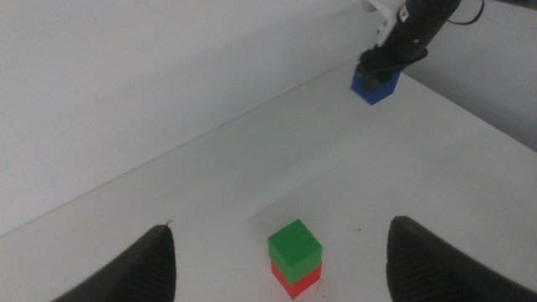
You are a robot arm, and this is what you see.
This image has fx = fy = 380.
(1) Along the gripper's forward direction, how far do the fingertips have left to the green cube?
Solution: 0.298 m
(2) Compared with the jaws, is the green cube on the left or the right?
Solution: right
